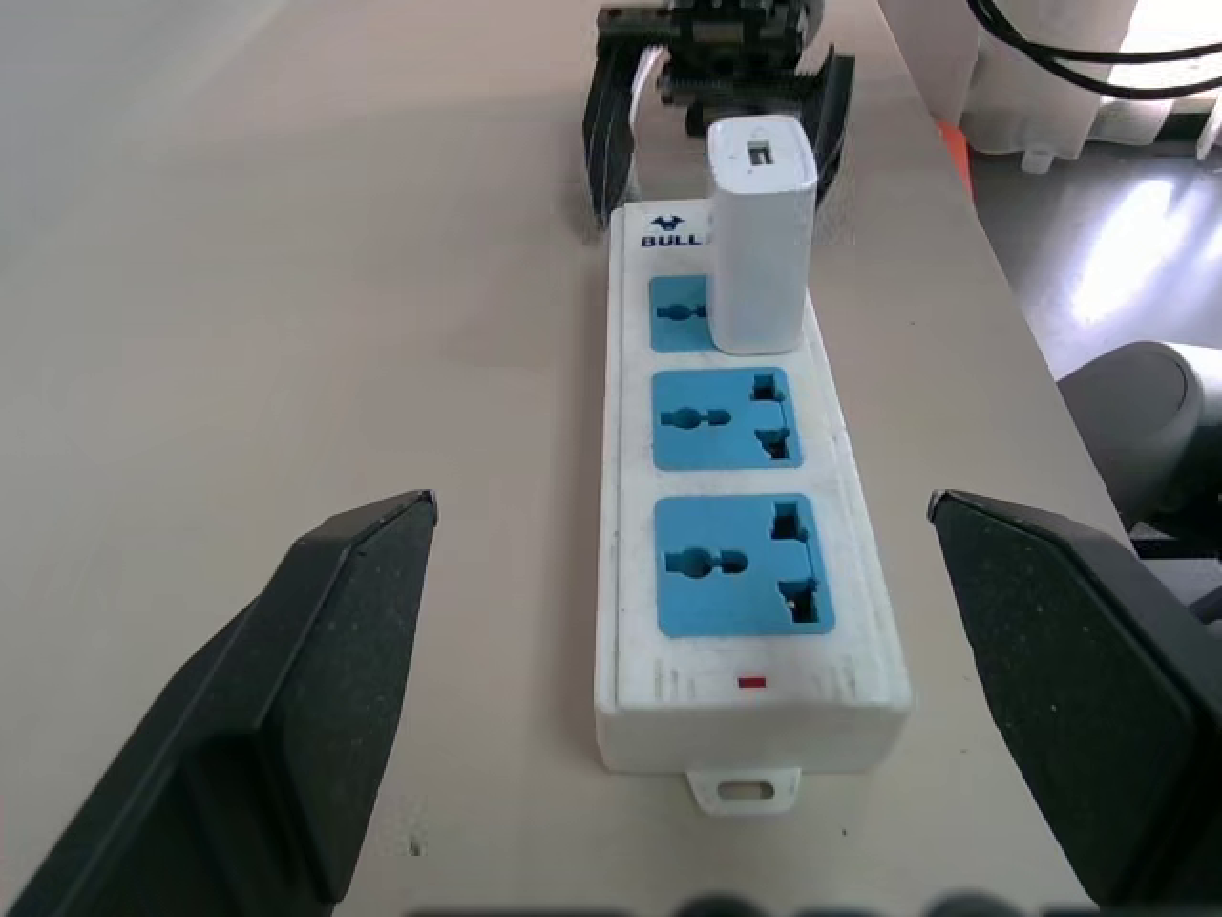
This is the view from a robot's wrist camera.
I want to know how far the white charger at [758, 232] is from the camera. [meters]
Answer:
0.162 meters
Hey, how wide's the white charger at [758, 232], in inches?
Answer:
0.9 inches
